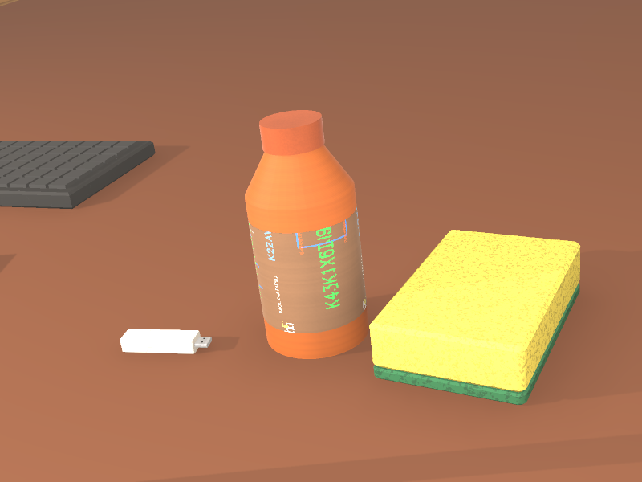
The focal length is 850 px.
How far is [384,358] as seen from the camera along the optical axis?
1.289 ft

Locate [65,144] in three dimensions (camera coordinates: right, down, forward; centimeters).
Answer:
(-23.5, -8.9, 77.7)

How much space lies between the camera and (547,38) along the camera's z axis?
3.398 feet

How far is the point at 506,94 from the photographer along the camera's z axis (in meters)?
0.826

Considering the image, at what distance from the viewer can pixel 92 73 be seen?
45.35 inches

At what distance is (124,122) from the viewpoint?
35.12 inches

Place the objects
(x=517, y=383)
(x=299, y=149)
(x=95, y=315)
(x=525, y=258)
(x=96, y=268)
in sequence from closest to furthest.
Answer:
(x=517, y=383) → (x=299, y=149) → (x=525, y=258) → (x=95, y=315) → (x=96, y=268)

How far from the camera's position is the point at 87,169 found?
0.701m

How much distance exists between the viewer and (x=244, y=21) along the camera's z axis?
1.414m

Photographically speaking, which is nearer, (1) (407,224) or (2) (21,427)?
(2) (21,427)

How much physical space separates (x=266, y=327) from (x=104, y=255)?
0.185m

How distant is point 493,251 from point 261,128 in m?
0.140

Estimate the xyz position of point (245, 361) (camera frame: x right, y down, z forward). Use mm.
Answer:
(-38, 61, 428)

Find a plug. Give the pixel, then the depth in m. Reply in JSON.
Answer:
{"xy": [163, 341], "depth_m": 0.441}

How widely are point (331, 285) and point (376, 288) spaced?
0.081 meters

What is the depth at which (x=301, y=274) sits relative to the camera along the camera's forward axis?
1.326ft

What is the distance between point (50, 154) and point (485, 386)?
0.509 metres

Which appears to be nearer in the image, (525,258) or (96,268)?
(525,258)
